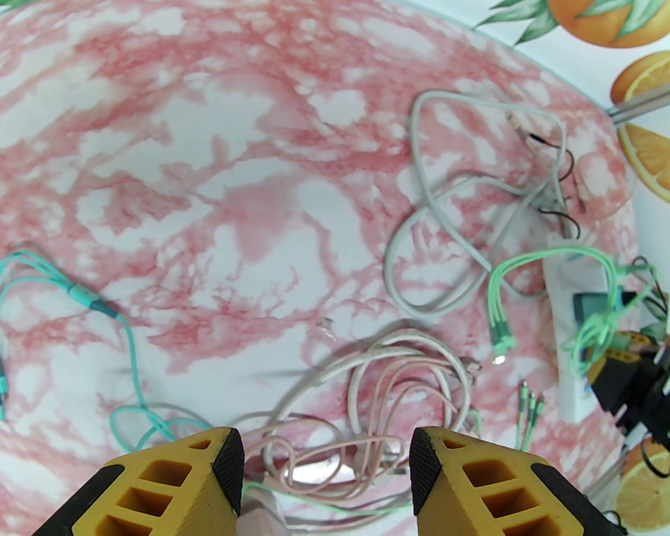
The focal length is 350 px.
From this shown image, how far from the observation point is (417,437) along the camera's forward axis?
0.086m

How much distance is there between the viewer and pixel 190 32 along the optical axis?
24.0 centimetres

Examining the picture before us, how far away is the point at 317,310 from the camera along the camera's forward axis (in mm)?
258

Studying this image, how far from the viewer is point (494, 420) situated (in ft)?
1.001

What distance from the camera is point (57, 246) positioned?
20.1 centimetres

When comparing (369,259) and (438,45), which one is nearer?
(369,259)

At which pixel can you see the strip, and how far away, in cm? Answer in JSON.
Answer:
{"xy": [562, 334], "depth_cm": 27.8}

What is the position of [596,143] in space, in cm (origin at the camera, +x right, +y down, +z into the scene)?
(45.9, -21.2, 42.3)

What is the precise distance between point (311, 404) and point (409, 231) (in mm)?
159

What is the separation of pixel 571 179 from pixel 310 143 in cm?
36.6

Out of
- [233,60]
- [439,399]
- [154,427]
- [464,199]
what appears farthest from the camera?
[464,199]

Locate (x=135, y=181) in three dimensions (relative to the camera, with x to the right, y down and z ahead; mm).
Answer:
(-137, -64, 223)

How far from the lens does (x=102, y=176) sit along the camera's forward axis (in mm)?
215

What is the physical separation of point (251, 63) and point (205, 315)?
208 mm

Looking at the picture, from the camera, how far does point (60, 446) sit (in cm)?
18.5

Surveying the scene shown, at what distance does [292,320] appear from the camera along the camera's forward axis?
252 mm

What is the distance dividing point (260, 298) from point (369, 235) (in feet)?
0.318
